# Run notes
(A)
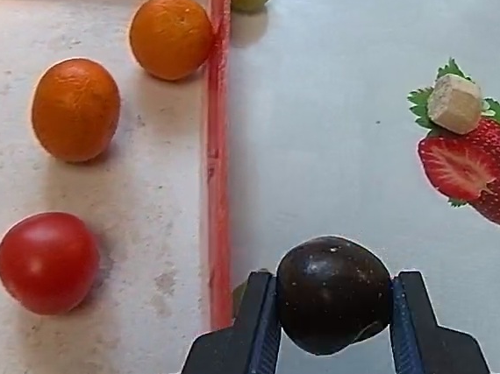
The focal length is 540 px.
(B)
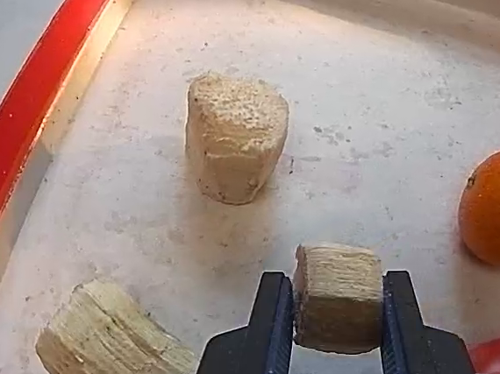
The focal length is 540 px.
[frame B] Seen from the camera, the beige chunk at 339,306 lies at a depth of 0.108 metres.
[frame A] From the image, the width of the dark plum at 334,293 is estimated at 0.025 metres.
